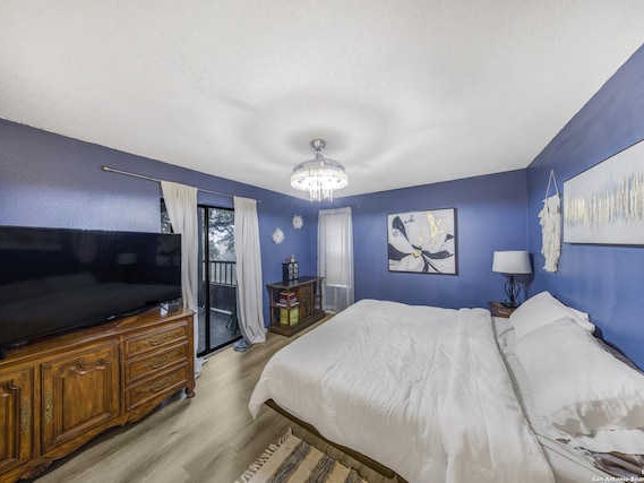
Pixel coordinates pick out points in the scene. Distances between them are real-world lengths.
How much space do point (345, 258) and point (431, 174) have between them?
2024 millimetres

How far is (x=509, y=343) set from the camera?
1811mm

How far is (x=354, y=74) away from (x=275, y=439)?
99.7 inches

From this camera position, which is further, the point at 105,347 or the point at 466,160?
the point at 466,160

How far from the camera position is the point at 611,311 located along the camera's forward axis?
136cm

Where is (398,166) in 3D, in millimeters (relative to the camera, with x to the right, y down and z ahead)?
(950, -913, 2776)

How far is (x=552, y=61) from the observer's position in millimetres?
1173

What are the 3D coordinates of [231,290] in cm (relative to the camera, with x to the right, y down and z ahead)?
(-149, 81, 382)

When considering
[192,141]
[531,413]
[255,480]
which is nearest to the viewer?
[531,413]

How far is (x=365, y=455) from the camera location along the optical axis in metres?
1.32

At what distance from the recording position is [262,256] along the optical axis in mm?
3758

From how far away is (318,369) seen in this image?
1.55m

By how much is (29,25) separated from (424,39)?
1.73 meters

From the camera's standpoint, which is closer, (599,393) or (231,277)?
(599,393)

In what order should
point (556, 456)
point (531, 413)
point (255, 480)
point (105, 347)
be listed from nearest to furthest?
point (556, 456) < point (531, 413) < point (255, 480) < point (105, 347)

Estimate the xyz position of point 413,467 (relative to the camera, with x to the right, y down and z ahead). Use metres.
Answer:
(0.46, 1.14, 1.13)

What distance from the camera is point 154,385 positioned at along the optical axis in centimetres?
197

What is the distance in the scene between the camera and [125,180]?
2.34 metres

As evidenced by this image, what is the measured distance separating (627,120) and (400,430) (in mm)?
2059

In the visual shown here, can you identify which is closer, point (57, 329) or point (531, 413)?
point (531, 413)

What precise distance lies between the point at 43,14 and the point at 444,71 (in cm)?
183

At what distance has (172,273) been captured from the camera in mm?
2383

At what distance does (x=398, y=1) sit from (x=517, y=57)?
0.74 metres
